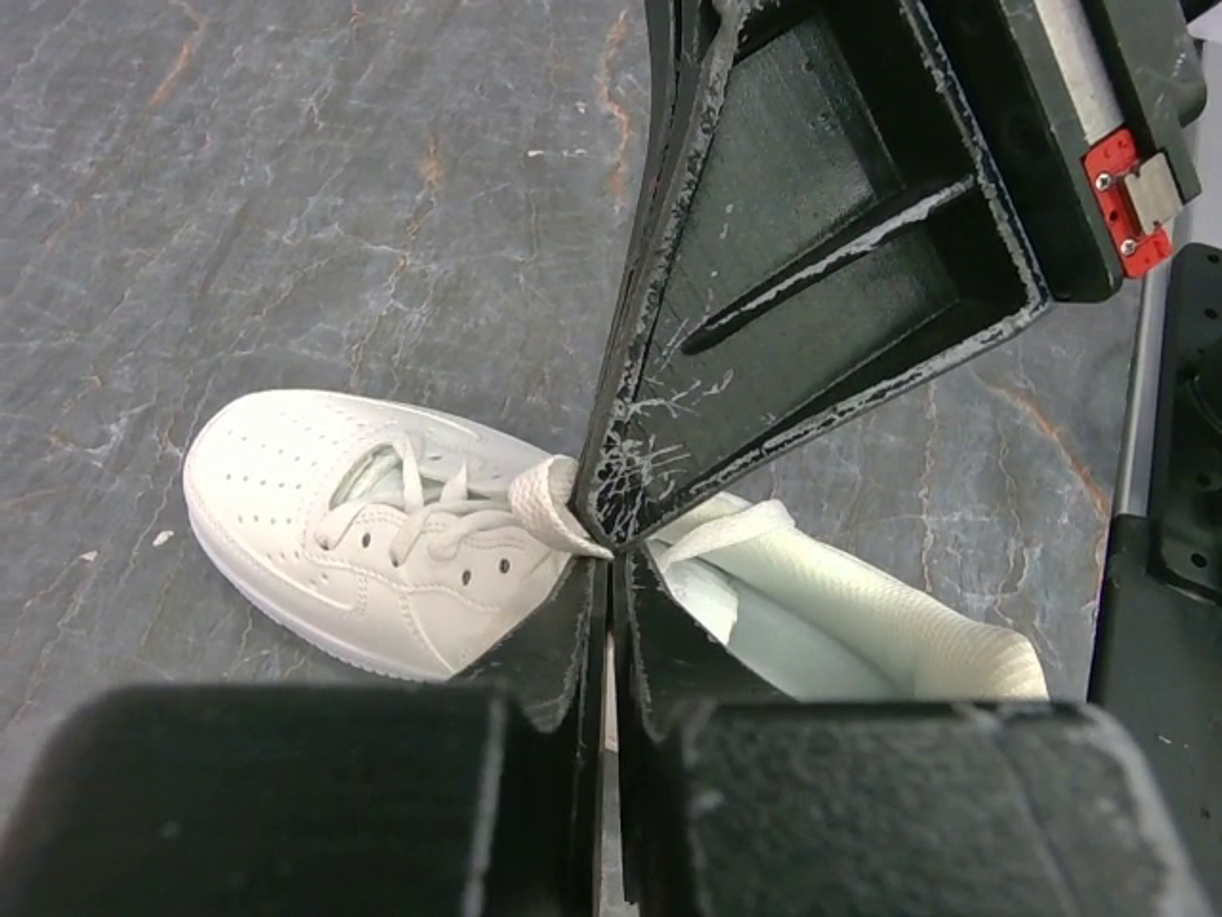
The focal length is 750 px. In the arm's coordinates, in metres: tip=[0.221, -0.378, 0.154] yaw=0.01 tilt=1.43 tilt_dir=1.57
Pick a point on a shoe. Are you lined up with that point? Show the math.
Shoe: pixel (401, 533)
Spot straight below the gripper: (613, 554)
Gap right in the picture ≈ -0.059 m
Gap up in the picture ≈ 0.030 m
Picture right, in the arm's axes = (cos(yaw), sin(yaw)) = (cos(0.01), sin(0.01)) = (1.000, 0.010)
Picture up, in the arm's axes = (-sin(yaw), cos(yaw)) = (-0.010, 1.000)
Move = gap right × picture right + gap up × picture up = -0.059 × (1.000, 0.010) + 0.030 × (-0.010, 1.000) = (-0.059, 0.029) m
Goal = tip + move = (0.221, -0.378) + (-0.059, 0.029) = (0.162, -0.349) m
Length of the move = √((-0.059)² + 0.029²) = 0.066 m
Lined up (within 0.02 m)? 0.066 ≥ 0.02, so no
